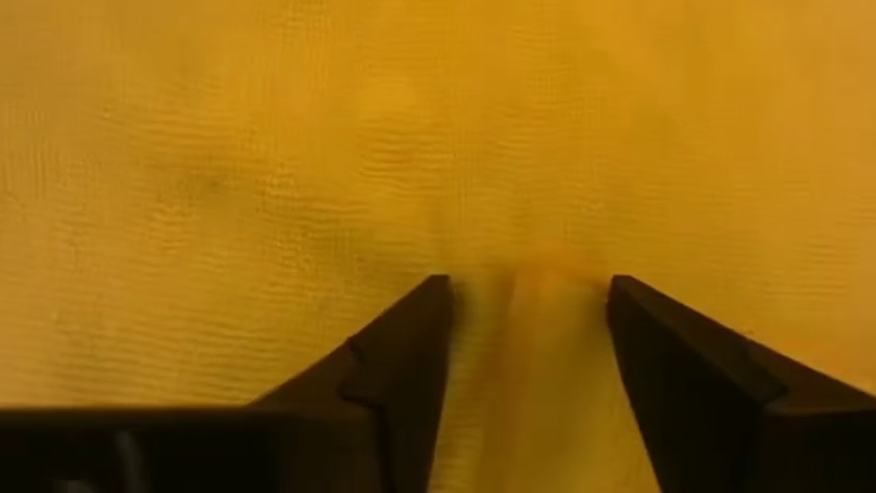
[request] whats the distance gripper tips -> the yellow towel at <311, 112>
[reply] Approx. 6.3 centimetres
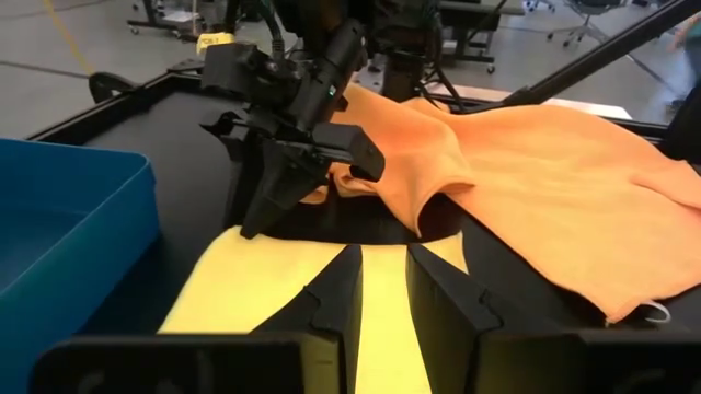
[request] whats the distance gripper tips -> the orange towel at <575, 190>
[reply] Approx. 34.0 centimetres
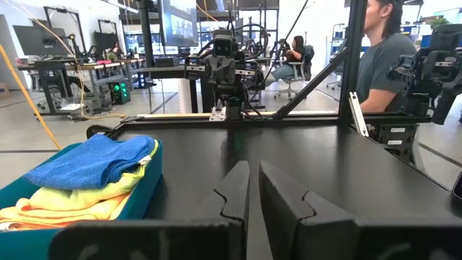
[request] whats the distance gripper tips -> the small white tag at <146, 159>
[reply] Approx. 30.7 centimetres
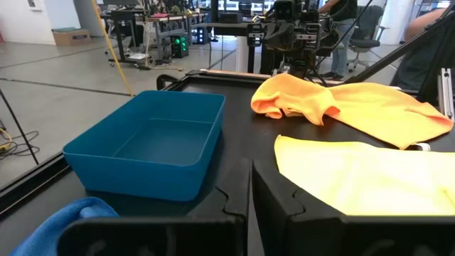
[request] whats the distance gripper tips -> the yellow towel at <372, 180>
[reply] Approx. 33.5 centimetres
